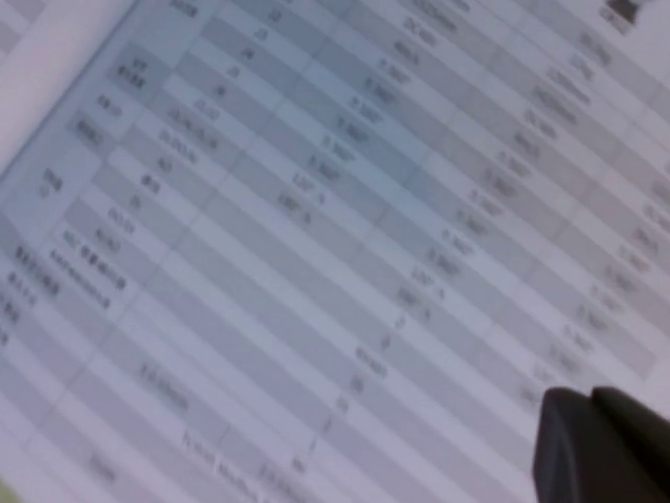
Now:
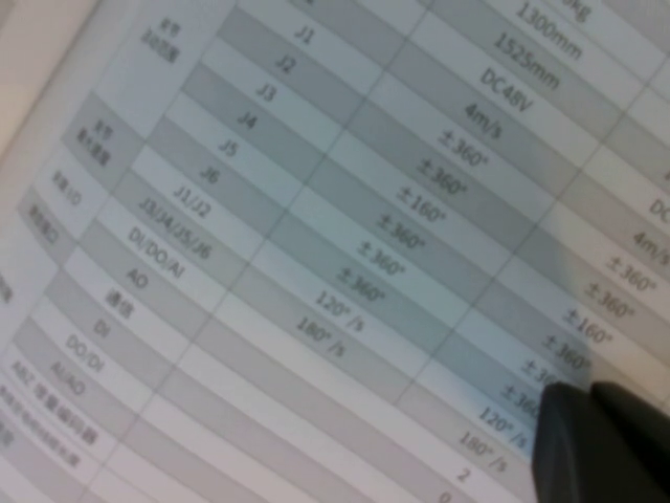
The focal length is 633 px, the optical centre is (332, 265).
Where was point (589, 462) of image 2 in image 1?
on the gripper
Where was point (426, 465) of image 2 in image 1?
[345, 297]
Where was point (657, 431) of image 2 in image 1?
on the gripper
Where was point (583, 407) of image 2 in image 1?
on the gripper
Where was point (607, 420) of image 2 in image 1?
on the gripper
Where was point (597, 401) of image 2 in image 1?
on the gripper
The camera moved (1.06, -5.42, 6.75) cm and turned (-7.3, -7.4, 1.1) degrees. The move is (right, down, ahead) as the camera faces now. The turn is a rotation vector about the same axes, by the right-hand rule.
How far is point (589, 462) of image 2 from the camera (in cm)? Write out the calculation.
Match in image 1: it moves with the camera, so can't triangulate
Depth ~ 8.9 cm
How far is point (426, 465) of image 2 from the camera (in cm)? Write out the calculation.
Match in image 1: (345, 297)
Lens distortion: small
Corrected for the turn = (345, 297) rotated by (7.3, 7.4, -1.1) degrees = (428, 215)
Shift in y = 215 - 465 = -250 px
Pixels from centre = 215 - 265 = -50 px
Depth = (focal length * move down - pixels from centre * move ahead) / shift = (633 * (-5.42) - (-50) * 6.75) / (-250) = (-3430.86 - (-337.5)) / (-250) = -3093.36 / (-250) = 12.4 cm
